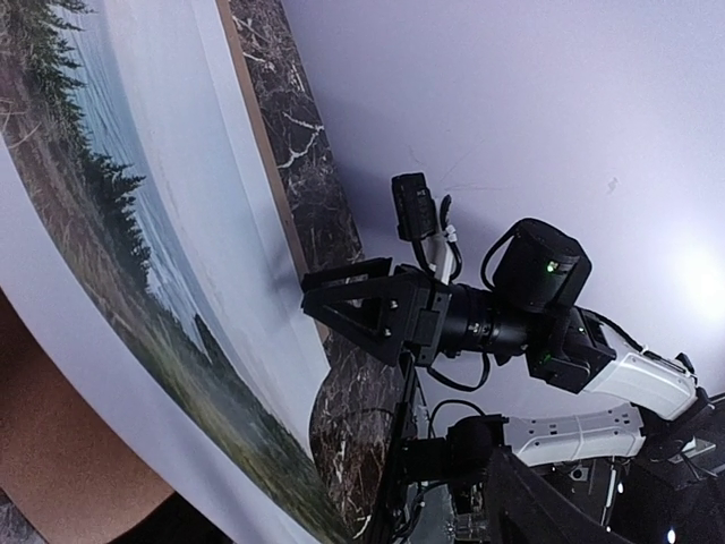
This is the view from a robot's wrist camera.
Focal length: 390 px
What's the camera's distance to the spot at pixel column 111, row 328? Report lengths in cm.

15.4cm.

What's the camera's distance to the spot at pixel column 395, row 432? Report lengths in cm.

51.2cm.

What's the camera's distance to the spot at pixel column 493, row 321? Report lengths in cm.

30.9cm.

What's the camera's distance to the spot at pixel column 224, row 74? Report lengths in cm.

27.7cm.

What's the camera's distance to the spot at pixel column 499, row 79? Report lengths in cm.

47.9cm.

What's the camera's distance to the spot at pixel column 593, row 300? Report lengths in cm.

56.9cm.

